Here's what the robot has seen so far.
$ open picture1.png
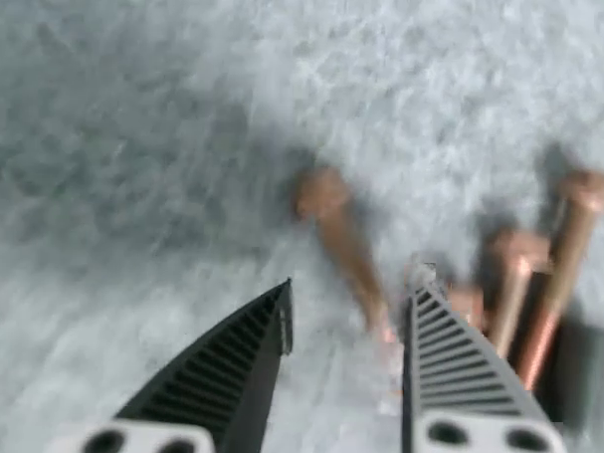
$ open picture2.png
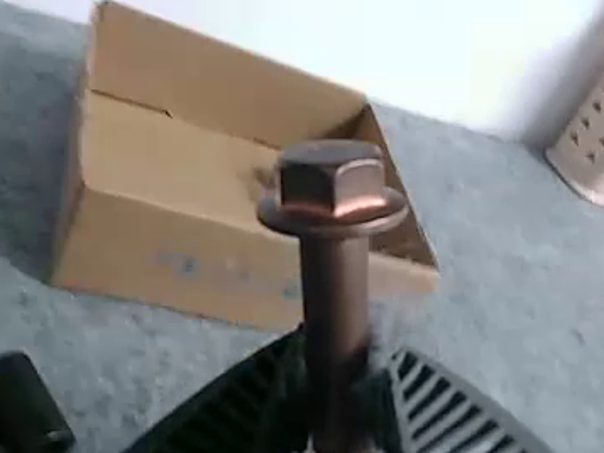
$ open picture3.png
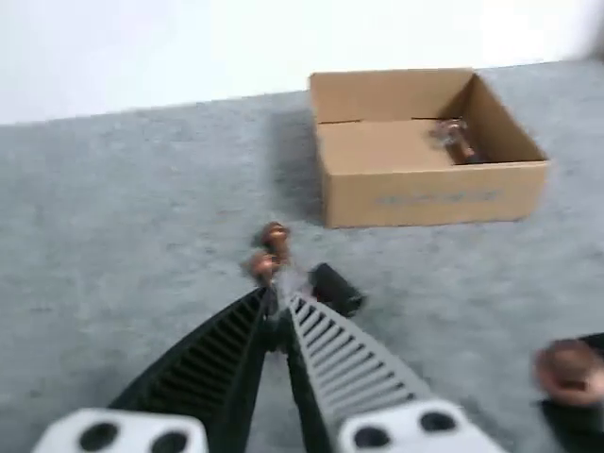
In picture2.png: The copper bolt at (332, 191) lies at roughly 101 mm from the camera.
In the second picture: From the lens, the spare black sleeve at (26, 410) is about 228 mm away.
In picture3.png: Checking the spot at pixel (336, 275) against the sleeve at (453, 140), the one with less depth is the spot at pixel (336, 275).
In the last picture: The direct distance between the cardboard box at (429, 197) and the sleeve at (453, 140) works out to 110 mm.
